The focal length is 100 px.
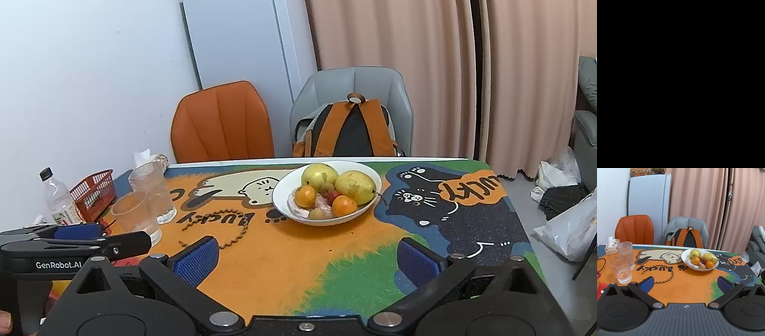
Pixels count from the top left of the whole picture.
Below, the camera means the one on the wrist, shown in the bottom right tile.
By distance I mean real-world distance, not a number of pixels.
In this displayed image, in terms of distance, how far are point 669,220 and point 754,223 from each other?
186.6 cm

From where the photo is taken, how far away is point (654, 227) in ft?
3.93

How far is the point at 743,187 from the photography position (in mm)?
1260

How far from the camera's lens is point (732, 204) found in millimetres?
1442

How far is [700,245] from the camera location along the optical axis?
914 millimetres

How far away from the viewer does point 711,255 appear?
497 millimetres

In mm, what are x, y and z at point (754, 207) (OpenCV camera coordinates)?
(1584, -983, 1461)

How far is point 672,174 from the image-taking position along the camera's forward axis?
1224mm

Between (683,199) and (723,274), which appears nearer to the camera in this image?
(723,274)

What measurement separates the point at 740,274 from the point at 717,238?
1.41m

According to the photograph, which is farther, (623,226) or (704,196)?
(704,196)

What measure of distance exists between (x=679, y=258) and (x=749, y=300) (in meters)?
0.51

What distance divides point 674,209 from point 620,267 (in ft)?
4.87

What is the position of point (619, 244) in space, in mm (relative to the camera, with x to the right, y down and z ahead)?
(-286, -35, 377)

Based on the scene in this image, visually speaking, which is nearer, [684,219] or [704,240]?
[704,240]

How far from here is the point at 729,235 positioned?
5.755ft

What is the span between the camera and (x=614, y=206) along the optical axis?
77.3 cm

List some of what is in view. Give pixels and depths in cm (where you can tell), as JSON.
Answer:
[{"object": "white bowl", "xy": [684, 260]}, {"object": "tabletop", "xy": [687, 288], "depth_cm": 36.9}, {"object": "brown bead chain", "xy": [672, 275]}, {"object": "grey chair", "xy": [686, 223], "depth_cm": 105.3}, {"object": "white fridge", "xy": [648, 197], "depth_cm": 101.9}, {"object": "backpack", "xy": [686, 237], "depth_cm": 93.2}]
